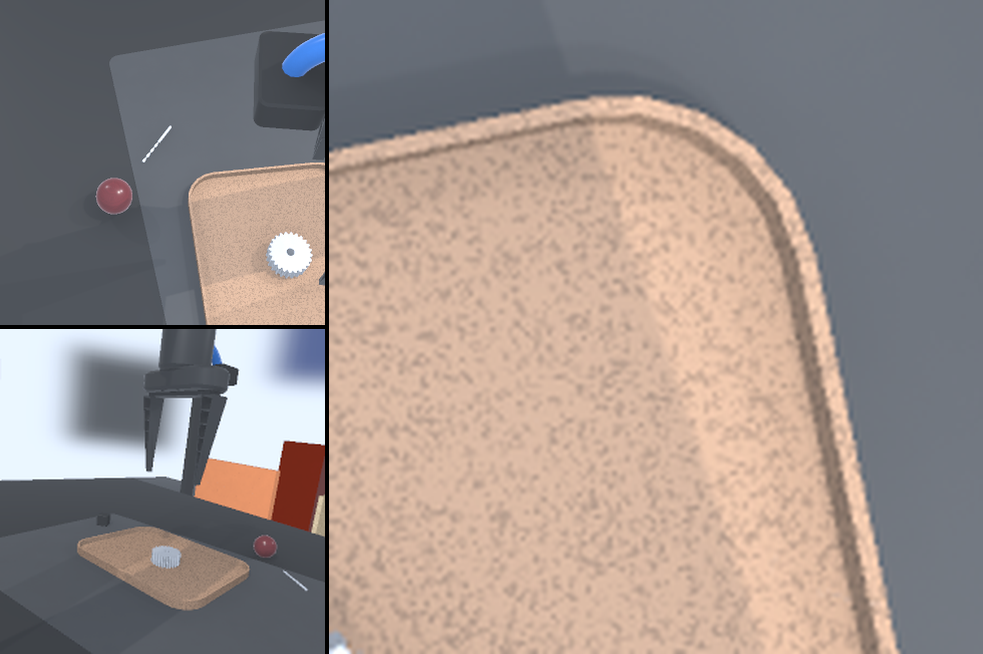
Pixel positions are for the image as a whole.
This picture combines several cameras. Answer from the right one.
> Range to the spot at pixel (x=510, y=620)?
27.2 centimetres
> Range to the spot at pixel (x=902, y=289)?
29.5 centimetres
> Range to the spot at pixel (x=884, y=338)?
29.4 centimetres
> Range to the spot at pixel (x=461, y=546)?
27.1 centimetres
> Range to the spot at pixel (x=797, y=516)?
28.5 centimetres
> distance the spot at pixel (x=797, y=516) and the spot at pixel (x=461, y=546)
5.9 centimetres
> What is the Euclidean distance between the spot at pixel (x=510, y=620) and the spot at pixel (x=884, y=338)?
8.3 centimetres
